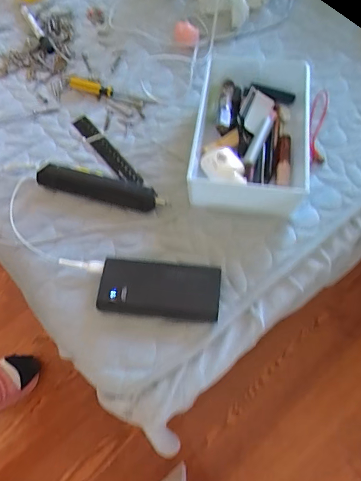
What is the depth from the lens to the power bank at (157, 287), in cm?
44.2
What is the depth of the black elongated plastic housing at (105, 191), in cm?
50.3
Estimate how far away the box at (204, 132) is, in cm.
50.6
